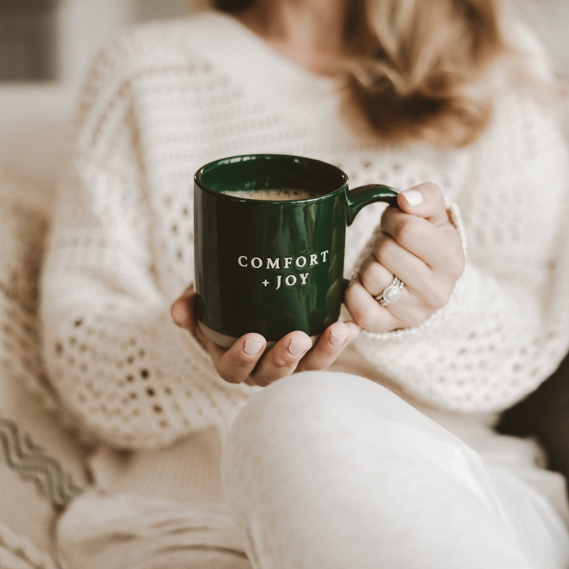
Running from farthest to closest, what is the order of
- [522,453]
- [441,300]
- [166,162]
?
[166,162] → [522,453] → [441,300]

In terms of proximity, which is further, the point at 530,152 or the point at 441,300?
the point at 530,152

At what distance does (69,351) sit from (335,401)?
1.37 feet

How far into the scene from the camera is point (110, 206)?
2.28ft

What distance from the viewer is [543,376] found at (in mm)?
638

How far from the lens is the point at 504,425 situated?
0.68 meters

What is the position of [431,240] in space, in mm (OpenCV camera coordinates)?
(111, -33, 409)

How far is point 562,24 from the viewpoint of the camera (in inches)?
39.1

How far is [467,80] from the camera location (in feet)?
2.43

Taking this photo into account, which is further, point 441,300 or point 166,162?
point 166,162

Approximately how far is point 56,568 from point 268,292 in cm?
39

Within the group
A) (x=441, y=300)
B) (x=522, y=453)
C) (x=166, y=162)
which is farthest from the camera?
(x=166, y=162)

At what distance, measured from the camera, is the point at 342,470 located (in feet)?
0.94

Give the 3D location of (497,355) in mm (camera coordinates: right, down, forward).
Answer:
(243, 81, 619)

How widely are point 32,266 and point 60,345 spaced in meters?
0.17

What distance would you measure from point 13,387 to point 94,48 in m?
1.90

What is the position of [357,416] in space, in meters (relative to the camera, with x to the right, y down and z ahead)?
(0.04, 0.08, 0.31)

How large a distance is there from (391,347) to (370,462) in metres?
0.22

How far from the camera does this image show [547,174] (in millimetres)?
728

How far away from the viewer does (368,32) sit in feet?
2.72

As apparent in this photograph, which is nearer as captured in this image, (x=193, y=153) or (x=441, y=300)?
(x=441, y=300)

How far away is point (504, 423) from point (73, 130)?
27.7 inches

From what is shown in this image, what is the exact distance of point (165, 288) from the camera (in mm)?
721
